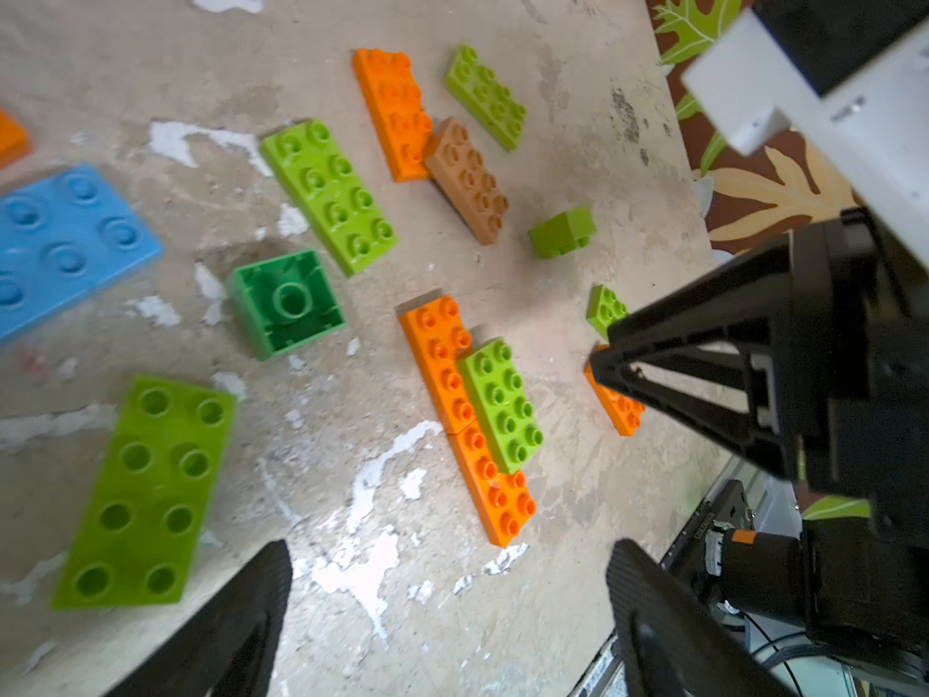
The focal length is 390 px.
Are the jaws nearer the lime brick at x=155, y=482 or the blue brick at x=16, y=257? lime brick
